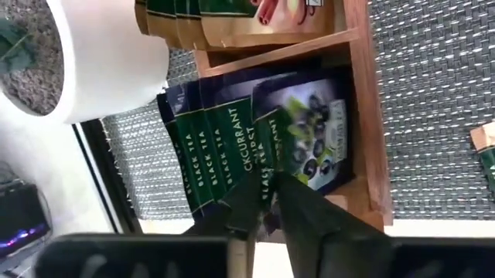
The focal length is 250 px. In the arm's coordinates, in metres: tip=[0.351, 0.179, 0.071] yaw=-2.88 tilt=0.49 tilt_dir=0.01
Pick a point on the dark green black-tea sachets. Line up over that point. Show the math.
Dark green black-tea sachets: at (233, 143)
Spot straight below the gripper: (308, 152)
Error right in the picture ~ -0.012 m
Error up in the picture ~ 0.020 m
Picture right, in the arm's axes = (cos(yaw), sin(yaw)) = (cos(-2.88), sin(-2.88)) = (-0.966, -0.259)
Picture up, in the arm's axes = (-sin(yaw), cos(yaw)) = (0.259, -0.966)
Move = error right * picture right + error up * picture up = -0.012 * (-0.966, -0.259) + 0.020 * (0.259, -0.966) = (0.017, -0.016) m
Goal = tip + move = (0.351, 0.179) + (0.017, -0.016) = (0.368, 0.163) m
Length of the move = sqrt(0.017**2 + (-0.016)**2) = 0.023 m
Lined up already (within 0.02 m)? 0.023 >= 0.02, so no
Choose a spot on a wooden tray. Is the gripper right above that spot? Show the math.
Wooden tray: at (369, 116)
Spot straight below the gripper: (308, 152)
Error right in the picture ~ 0.035 m
Error up in the picture ~ 0.031 m
Picture right, in the arm's axes = (cos(yaw), sin(yaw)) = (cos(-2.88), sin(-2.88)) = (-0.966, -0.259)
Picture up, in the arm's axes = (-sin(yaw), cos(yaw)) = (0.259, -0.966)
Move = error right * picture right + error up * picture up = 0.035 * (-0.966, -0.259) + 0.031 * (0.259, -0.966) = (-0.026, -0.039) m
Goal = tip + move = (0.351, 0.179) + (-0.026, -0.039) = (0.325, 0.140) m
Length of the move = sqrt((-0.026)**2 + (-0.039)**2) = 0.047 m
Lined up (within 0.02 m)? 0.047 >= 0.02, so no
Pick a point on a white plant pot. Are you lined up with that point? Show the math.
White plant pot: at (100, 62)
Spot straight below the gripper: (308, 152)
Error right in the picture ~ -0.101 m
Error up in the picture ~ 0.055 m
Picture right, in the arm's axes = (cos(yaw), sin(yaw)) = (cos(-2.88), sin(-2.88)) = (-0.966, -0.259)
Picture up, in the arm's axes = (-sin(yaw), cos(yaw)) = (0.259, -0.966)
Move = error right * picture right + error up * picture up = -0.101 * (-0.966, -0.259) + 0.055 * (0.259, -0.966) = (0.112, -0.027) m
Goal = tip + move = (0.351, 0.179) + (0.112, -0.027) = (0.463, 0.152) m
Length of the move = sqrt(0.112**2 + (-0.027)**2) = 0.115 m
Lined up (within 0.02 m)? 0.115 >= 0.02, so no
